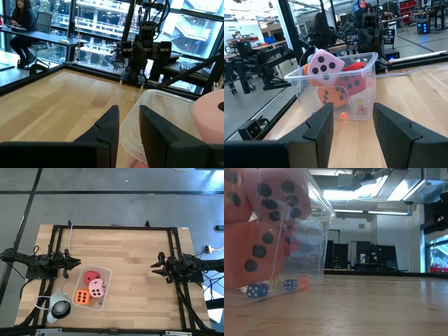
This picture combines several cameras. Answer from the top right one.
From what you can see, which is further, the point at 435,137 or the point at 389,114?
the point at 389,114

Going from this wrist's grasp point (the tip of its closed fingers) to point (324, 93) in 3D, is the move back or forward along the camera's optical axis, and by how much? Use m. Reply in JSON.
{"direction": "forward", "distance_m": 0.267}

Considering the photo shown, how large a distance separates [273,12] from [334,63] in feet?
19.92

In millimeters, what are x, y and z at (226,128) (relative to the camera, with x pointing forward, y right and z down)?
(2424, -1719, 698)

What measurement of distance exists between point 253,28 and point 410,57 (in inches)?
230.29

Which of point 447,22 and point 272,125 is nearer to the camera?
point 272,125

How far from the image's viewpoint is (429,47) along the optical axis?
12.022 ft

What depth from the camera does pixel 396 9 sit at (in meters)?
5.57

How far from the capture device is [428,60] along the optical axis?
688 mm

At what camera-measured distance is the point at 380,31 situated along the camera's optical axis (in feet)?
1.79

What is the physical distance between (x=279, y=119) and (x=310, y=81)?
0.26 meters

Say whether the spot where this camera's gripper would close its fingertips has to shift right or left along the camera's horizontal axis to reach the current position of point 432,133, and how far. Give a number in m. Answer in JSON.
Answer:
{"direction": "right", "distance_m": 0.027}

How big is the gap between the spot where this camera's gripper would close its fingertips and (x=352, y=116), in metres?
0.30

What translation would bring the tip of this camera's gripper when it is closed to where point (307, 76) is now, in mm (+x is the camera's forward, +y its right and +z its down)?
(247, -79, -36)

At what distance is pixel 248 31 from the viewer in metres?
5.29

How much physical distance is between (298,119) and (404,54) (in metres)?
3.62

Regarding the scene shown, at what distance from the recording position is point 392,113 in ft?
0.28

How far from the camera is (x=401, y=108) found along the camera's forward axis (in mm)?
421

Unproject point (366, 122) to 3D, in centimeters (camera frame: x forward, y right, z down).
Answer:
(39.8, 7.9, 10.2)

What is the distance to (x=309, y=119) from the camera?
79mm

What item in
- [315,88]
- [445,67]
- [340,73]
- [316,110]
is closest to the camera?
[340,73]

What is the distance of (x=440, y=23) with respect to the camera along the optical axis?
5380 mm

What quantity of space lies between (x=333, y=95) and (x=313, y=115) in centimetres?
29.4

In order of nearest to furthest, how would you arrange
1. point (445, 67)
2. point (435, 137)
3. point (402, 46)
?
point (435, 137)
point (445, 67)
point (402, 46)

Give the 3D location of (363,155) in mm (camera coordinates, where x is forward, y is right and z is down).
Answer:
(305, 56, 144)

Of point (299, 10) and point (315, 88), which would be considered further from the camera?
point (299, 10)
